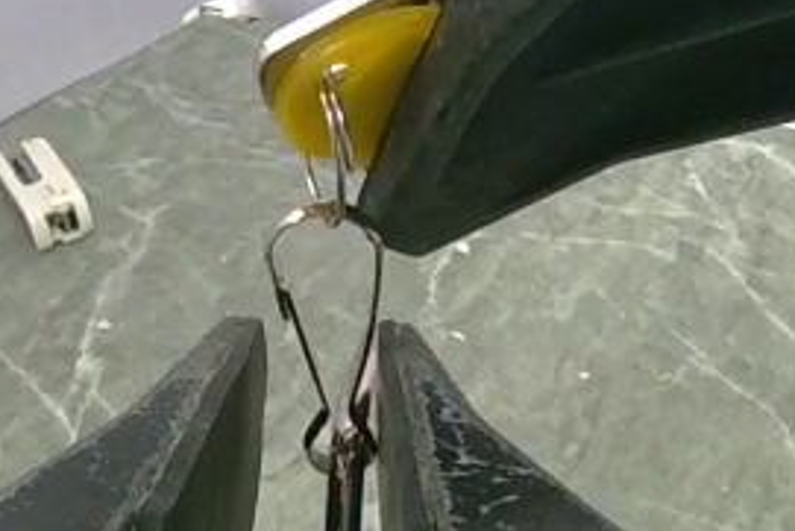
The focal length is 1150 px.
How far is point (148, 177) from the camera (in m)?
0.734
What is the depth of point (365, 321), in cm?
57.7
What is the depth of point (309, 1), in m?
0.970
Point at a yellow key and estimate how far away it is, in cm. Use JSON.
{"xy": [371, 51], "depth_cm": 11.5}
